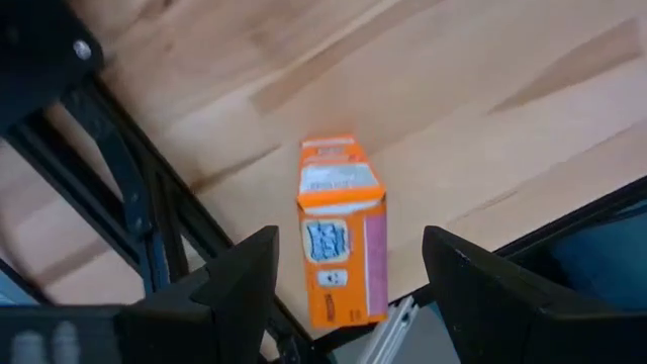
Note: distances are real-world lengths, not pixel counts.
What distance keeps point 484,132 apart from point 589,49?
9.6cm

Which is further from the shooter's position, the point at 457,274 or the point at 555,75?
the point at 555,75

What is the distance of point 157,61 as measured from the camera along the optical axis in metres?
0.24

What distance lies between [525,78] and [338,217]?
0.679 feet

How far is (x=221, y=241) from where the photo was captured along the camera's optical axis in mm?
286

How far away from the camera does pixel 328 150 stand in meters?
0.22

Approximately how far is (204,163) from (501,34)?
0.825 feet

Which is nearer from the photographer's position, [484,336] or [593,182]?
[484,336]

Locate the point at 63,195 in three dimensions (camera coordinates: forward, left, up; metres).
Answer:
(0.258, 0.210, -0.009)

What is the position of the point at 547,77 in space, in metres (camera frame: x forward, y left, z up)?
(0.255, -0.175, 0.085)

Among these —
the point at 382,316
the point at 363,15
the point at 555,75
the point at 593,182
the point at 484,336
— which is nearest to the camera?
the point at 484,336

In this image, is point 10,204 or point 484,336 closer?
point 484,336

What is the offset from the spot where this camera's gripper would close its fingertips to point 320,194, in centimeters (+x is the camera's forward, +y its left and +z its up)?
(4.4, 1.2, 1.4)

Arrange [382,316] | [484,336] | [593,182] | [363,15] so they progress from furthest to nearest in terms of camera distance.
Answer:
1. [593,182]
2. [363,15]
3. [382,316]
4. [484,336]

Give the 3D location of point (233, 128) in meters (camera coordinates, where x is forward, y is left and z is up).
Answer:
(0.260, 0.074, 0.044)

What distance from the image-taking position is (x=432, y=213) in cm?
29.7

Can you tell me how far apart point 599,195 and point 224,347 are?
0.36 meters

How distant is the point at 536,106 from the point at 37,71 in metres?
0.36

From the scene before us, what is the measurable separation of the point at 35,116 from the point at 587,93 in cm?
42.5

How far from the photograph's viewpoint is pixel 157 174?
0.823 ft

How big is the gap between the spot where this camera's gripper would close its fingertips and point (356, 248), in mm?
52

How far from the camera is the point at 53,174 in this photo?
252 mm

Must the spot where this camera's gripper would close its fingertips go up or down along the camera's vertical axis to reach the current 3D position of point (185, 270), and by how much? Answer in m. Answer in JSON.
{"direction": "down", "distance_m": 0.039}

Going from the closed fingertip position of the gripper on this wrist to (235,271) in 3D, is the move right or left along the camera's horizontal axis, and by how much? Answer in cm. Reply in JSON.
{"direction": "left", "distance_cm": 3.0}

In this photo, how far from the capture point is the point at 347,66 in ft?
0.81

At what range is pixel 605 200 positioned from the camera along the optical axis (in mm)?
299

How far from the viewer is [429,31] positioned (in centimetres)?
23.9
